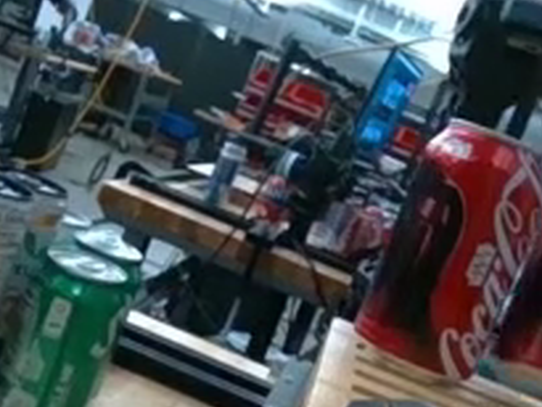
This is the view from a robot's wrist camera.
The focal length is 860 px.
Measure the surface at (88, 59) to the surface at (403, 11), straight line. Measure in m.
1.99

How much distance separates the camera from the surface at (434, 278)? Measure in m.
0.44

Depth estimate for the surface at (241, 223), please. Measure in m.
2.04

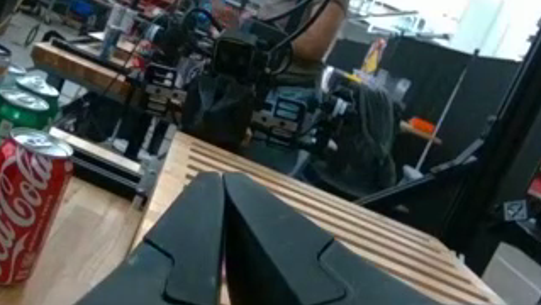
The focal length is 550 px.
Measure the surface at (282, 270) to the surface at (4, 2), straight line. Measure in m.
5.79

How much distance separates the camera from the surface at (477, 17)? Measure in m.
5.10

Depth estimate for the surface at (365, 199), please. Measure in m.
0.81

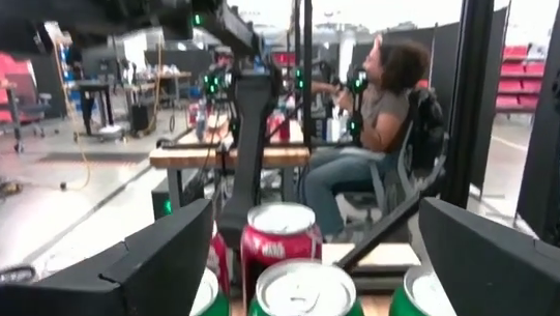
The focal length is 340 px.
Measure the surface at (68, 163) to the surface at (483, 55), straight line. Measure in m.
4.85

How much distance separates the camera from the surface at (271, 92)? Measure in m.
0.60

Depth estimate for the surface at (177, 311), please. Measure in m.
0.08

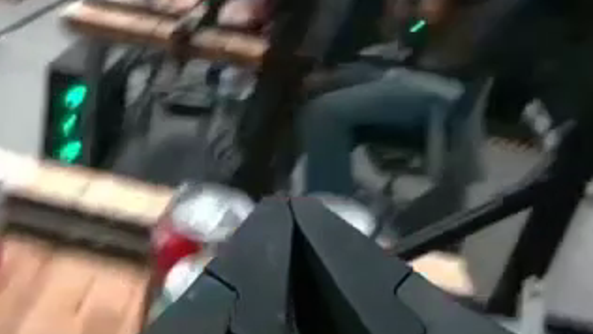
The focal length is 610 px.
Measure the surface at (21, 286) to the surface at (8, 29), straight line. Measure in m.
3.53

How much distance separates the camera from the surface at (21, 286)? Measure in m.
0.68

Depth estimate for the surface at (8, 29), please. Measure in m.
3.69

